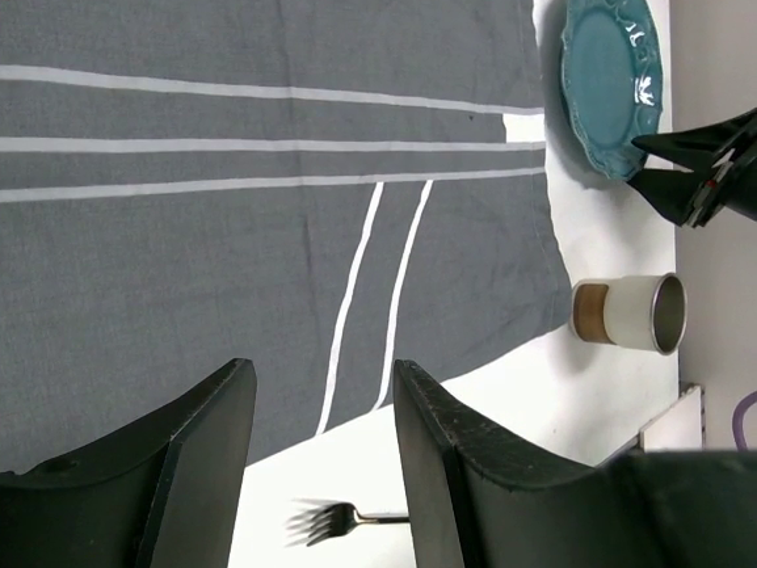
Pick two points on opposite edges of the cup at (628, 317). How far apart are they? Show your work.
Actual size ≈ 6.9 cm
Edges: (628, 276), (628, 348)
Size in pixels = 348 - 276 = 72 px
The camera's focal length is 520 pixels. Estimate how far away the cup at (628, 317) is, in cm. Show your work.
Distance = focal length * actual size / size in pixels = 520 * 6.9 / 72 = 49.8 cm
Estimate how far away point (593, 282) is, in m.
0.517
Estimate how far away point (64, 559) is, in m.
0.056
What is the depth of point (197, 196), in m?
0.274
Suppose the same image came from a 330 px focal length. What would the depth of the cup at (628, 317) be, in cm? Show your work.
Distance = focal length * actual size / size in pixels = 330 * 6.9 / 72 = 31.6 cm
